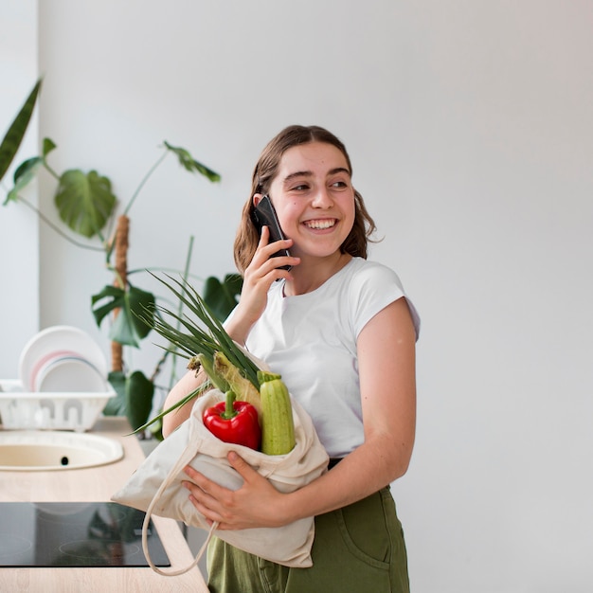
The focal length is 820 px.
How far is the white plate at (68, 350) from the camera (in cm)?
258.6
